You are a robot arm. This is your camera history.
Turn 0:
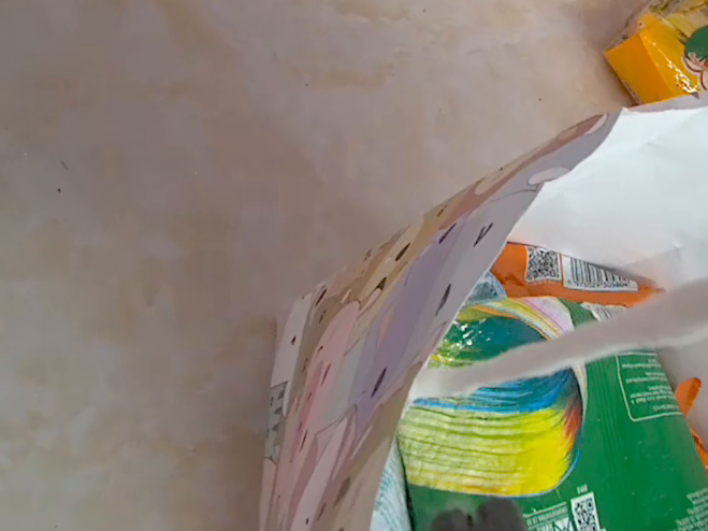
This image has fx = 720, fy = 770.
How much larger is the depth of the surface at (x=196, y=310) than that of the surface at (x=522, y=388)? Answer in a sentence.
The depth gap between the surface at (x=522, y=388) and the farther surface at (x=196, y=310) is 16.4 centimetres.
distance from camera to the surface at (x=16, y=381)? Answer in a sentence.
From the viewpoint of this photo, the surface at (x=16, y=381) is 34.6 centimetres away.
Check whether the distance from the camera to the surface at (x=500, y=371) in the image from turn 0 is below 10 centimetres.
No.
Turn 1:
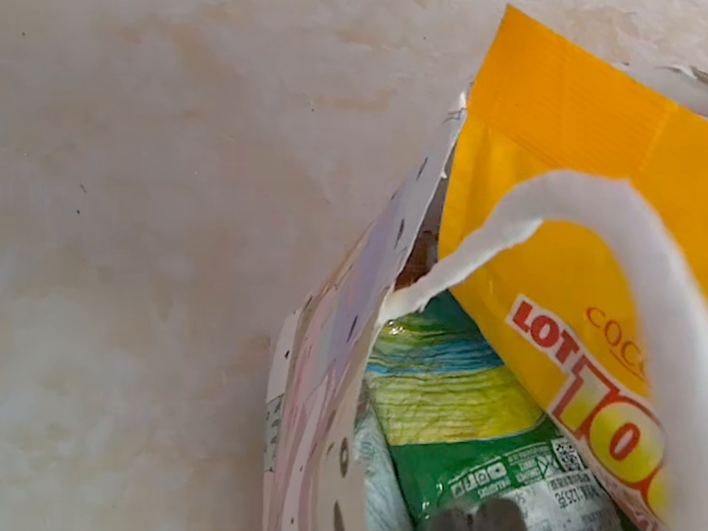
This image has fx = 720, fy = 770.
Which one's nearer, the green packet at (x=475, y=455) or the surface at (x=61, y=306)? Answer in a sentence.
Of the green packet at (x=475, y=455) and the surface at (x=61, y=306), the one in front from the camera's view is the green packet at (x=475, y=455).
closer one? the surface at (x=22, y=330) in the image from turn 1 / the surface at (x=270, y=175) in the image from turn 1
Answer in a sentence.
Looking at the surface at (x=22, y=330) in the image from turn 1 and the surface at (x=270, y=175) in the image from turn 1, what sits nearer the lens is the surface at (x=22, y=330) in the image from turn 1.
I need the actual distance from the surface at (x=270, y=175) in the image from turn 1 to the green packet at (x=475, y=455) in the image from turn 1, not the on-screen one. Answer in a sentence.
The surface at (x=270, y=175) in the image from turn 1 and the green packet at (x=475, y=455) in the image from turn 1 are 25.6 centimetres apart.
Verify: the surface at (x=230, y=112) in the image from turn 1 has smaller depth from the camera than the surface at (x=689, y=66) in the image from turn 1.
Yes.
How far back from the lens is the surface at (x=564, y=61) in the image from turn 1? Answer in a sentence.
From the lens, the surface at (x=564, y=61) in the image from turn 1 is about 14.8 centimetres away.
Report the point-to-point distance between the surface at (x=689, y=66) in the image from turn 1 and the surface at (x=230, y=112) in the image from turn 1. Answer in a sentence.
As the crow flies, the surface at (x=689, y=66) in the image from turn 1 to the surface at (x=230, y=112) in the image from turn 1 is 41.2 centimetres.
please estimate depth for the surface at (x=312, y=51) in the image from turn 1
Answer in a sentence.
The distance between the lens and the surface at (x=312, y=51) in the image from turn 1 is 46.8 centimetres.
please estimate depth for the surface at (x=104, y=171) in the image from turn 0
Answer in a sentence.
The camera is separated from the surface at (x=104, y=171) in the image from turn 0 by 38.0 centimetres.
